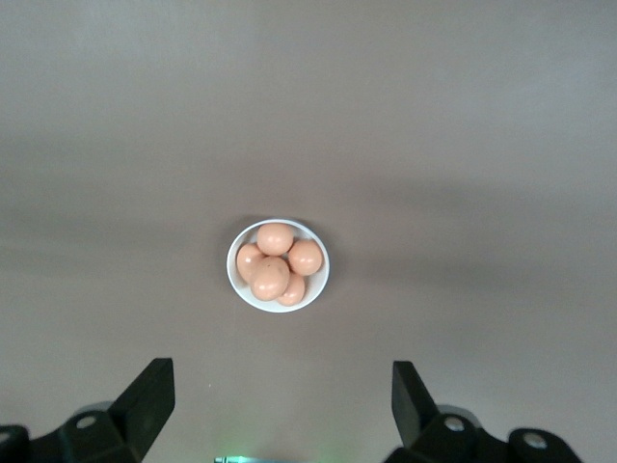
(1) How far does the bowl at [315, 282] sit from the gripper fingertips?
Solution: Roughly 29.2 centimetres.
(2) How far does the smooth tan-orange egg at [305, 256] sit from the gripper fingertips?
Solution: Roughly 26.4 centimetres.
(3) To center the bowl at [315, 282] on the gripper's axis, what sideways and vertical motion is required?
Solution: Right: 1.9 centimetres, down: 3.4 centimetres.
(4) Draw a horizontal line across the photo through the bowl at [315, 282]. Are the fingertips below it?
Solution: Yes.
